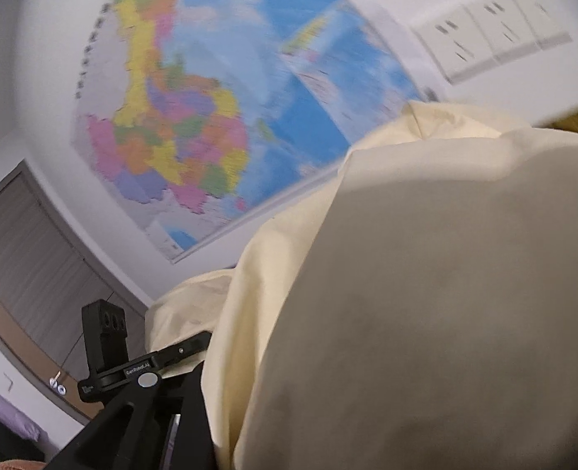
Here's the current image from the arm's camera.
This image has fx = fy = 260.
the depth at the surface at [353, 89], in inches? approximately 12 in
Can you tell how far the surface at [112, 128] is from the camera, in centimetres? approximately 55 cm
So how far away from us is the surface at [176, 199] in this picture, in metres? approximately 0.63 m
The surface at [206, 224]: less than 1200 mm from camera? yes
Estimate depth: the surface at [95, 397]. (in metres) approximately 0.15 m
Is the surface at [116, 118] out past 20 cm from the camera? yes
